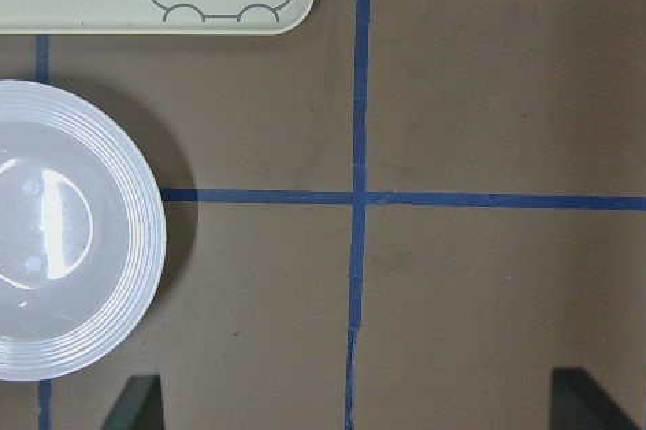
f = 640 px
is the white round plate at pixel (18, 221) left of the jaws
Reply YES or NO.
YES

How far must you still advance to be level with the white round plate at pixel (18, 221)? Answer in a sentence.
The axial distance from the jaws to the white round plate at pixel (18, 221) is 32.7 centimetres.

